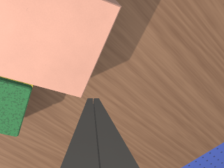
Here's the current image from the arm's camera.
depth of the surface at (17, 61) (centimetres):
15.7
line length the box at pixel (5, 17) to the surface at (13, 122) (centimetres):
9.9
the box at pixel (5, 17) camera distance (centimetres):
13.8
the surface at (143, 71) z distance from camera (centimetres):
21.3
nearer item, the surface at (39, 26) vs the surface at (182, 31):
surface at (39, 26)
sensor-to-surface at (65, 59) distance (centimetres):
16.3
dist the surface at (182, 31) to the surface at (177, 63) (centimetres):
3.2
